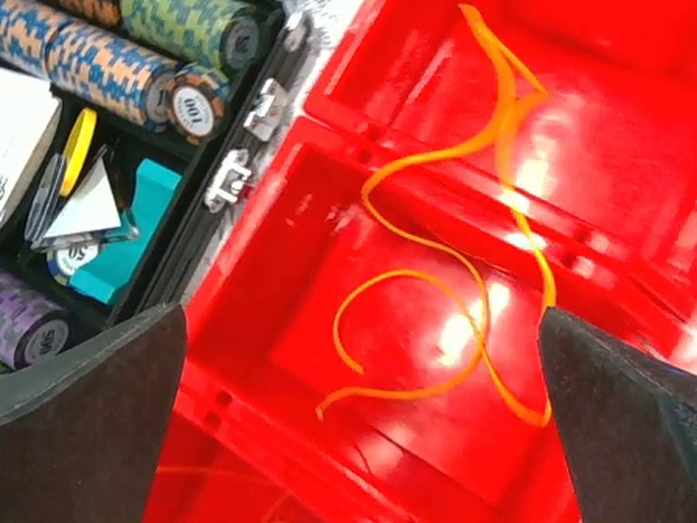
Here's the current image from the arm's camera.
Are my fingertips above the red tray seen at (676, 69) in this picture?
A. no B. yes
A
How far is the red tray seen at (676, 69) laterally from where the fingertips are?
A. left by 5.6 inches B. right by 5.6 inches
B
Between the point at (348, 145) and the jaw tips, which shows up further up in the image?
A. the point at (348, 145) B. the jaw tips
A
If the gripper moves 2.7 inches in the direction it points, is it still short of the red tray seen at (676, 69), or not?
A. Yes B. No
A
